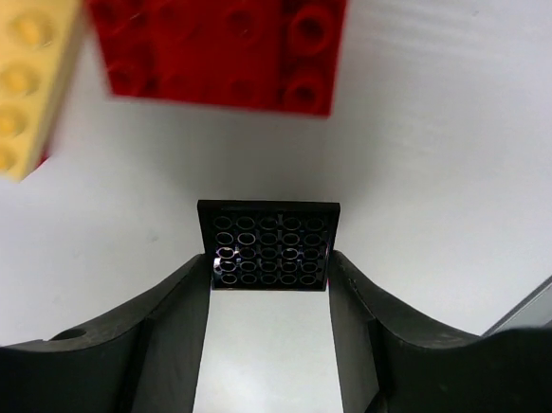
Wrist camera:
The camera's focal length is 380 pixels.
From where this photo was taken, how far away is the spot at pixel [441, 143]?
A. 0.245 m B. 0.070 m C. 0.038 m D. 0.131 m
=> D.
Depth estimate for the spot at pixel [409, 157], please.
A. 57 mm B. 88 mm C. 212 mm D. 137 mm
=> D.
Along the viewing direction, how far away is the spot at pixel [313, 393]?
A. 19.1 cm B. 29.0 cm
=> B.
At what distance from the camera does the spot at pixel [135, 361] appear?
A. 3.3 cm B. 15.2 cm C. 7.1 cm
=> C.
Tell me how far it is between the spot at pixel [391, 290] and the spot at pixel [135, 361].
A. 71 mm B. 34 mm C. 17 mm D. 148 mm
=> D.
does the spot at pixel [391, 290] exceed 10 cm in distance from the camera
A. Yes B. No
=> A.
